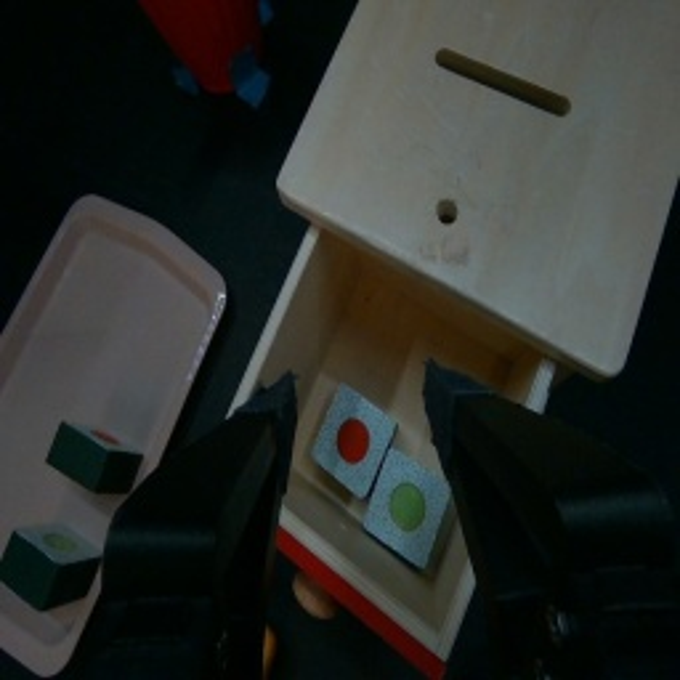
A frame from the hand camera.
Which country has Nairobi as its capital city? Kenya
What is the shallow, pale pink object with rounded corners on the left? It is a tray.
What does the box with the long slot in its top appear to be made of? It appears to be made of light-coloured wood.
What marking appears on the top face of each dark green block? A coloured circle
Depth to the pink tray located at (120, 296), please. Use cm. From where the picture was taken, the pink tray located at (120, 296) is about 30.3 centimetres away.
